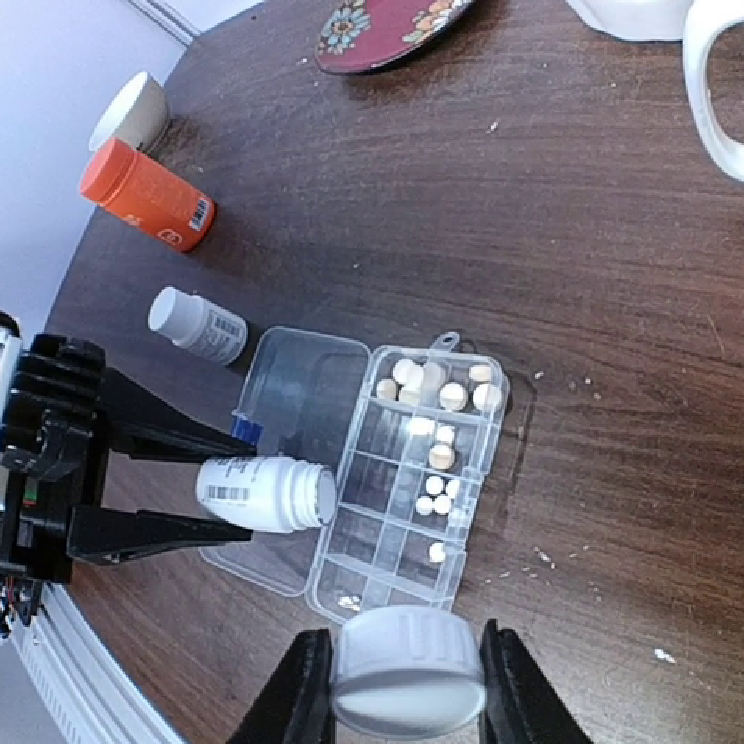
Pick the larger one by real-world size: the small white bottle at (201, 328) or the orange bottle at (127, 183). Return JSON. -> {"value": "orange bottle"}
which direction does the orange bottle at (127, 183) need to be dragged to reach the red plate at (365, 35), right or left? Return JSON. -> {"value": "right"}
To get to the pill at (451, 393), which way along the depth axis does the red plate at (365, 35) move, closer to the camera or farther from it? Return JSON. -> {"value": "closer"}
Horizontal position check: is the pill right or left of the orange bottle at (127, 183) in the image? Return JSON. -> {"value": "right"}
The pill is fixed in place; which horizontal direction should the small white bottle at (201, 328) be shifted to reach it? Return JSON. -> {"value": "right"}
